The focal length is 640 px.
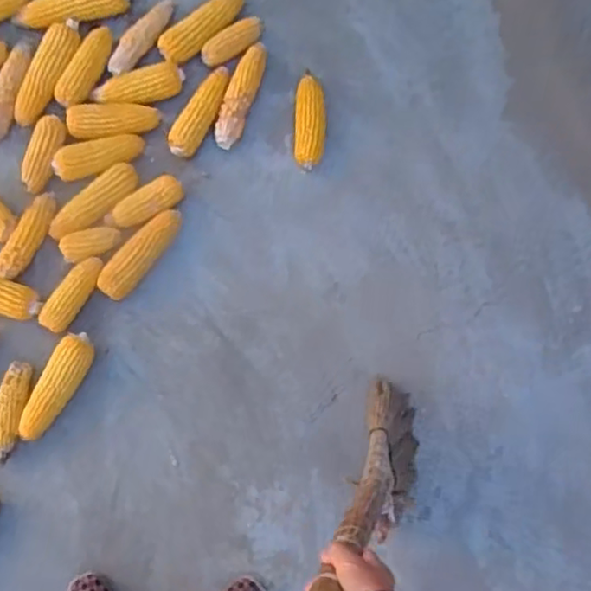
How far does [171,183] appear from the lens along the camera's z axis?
1.20m

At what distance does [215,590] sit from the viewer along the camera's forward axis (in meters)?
1.09

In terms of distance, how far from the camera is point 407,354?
1.24 metres

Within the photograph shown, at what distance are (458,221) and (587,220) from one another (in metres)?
0.26

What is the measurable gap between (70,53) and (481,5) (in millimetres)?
838

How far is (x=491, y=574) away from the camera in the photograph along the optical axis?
3.912 ft

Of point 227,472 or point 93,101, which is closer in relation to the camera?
point 227,472

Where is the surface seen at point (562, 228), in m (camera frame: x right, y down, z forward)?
(0.520, -0.126, 1.326)

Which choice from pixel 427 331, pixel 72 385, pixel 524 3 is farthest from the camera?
pixel 524 3

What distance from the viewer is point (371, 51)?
4.479 feet

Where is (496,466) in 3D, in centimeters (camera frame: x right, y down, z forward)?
(38.0, 32.9, 121.8)

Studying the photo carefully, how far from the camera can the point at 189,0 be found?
1382 millimetres

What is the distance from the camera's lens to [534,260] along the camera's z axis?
1310mm

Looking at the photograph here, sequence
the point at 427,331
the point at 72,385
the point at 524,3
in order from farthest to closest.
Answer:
the point at 524,3, the point at 427,331, the point at 72,385

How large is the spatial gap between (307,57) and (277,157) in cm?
20.9

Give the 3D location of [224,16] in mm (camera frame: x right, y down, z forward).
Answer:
(-146, -548, 1337)

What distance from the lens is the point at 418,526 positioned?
1.16 m

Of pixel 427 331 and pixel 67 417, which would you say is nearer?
pixel 67 417

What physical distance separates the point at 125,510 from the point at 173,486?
99 millimetres

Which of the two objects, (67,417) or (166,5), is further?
(166,5)

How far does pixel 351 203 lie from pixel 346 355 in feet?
0.98

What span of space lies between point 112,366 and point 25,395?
16.5 centimetres

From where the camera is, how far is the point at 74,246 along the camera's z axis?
119.5cm
